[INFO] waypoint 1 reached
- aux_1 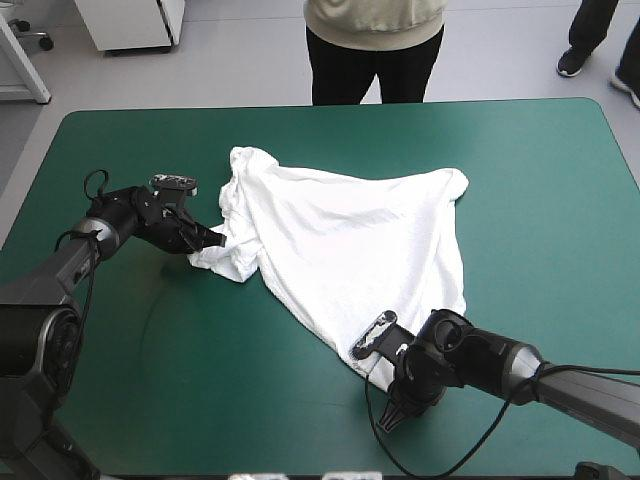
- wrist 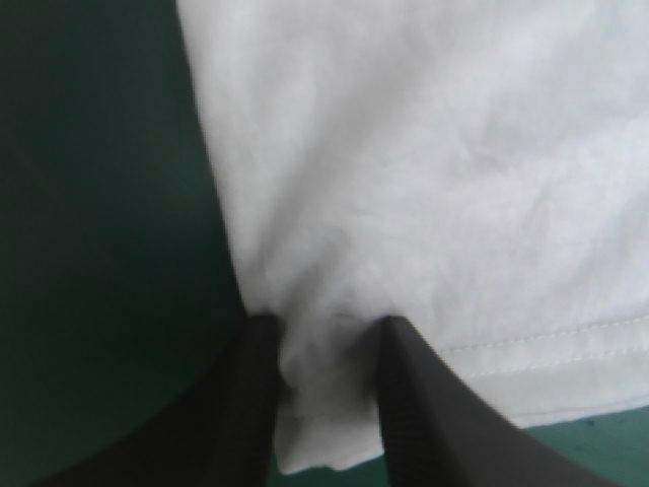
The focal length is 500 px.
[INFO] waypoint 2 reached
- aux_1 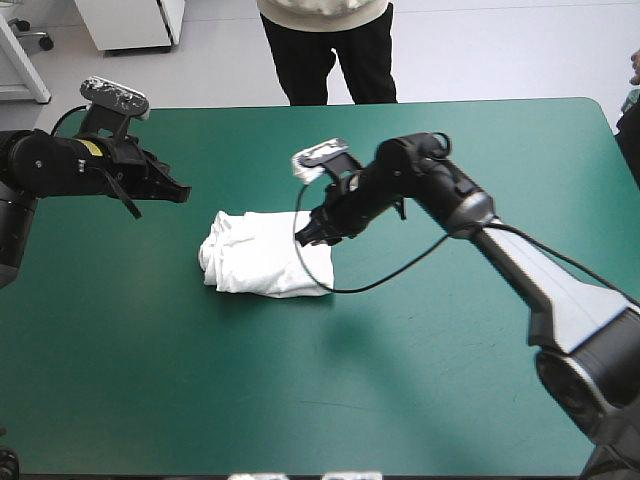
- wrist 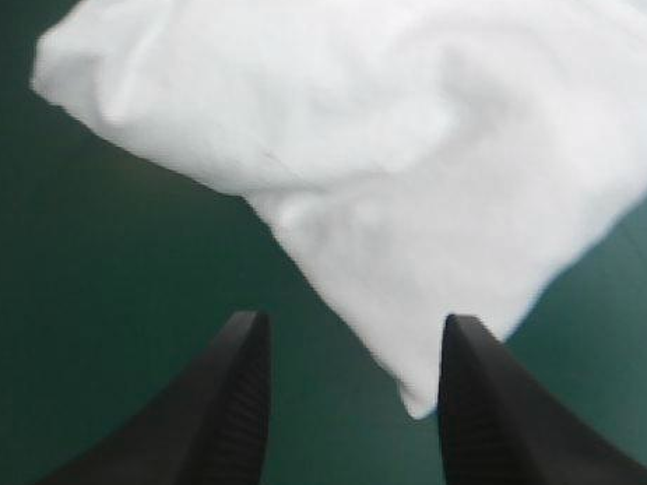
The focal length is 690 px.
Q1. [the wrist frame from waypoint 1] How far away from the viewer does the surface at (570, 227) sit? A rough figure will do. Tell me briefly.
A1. Roughly 11cm from the viewpoint.

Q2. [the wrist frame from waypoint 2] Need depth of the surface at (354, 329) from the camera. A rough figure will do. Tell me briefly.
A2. It's roughly 27cm from the lens.

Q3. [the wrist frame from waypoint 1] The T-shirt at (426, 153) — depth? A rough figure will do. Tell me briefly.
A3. 10cm from the camera.

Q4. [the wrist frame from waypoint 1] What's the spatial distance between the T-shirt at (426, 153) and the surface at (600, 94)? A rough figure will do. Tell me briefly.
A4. Looks like 4cm.

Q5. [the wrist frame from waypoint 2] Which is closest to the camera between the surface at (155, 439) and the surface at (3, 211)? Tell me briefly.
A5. Closer: the surface at (155, 439)

